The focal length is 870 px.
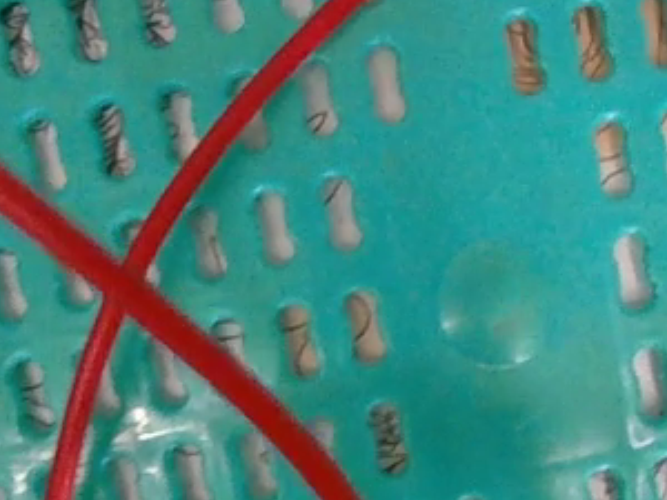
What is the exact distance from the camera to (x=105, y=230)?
11.7cm

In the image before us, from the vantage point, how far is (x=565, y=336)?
11.4 cm

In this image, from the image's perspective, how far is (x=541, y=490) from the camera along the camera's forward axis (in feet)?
0.374

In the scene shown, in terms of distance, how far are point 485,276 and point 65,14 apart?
0.064m

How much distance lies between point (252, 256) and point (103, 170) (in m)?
0.022

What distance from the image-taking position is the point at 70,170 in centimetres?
11.7

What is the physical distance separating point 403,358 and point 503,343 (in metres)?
0.014

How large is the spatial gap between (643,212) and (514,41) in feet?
0.092

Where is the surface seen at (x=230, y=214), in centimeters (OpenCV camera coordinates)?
(-1.3, -0.4, 11.6)

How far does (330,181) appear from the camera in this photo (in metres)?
0.116

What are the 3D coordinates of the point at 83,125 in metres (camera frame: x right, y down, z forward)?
(-0.032, -0.016, 0.117)

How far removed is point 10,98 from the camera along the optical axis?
11.8cm

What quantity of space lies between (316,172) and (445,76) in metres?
0.021

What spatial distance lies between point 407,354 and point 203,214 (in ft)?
0.107

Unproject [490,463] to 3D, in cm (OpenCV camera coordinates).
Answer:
(2.1, 2.9, 11.4)

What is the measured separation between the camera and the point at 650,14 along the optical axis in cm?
11.4

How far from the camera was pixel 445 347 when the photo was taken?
0.115 meters

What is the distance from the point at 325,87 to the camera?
11.6 centimetres
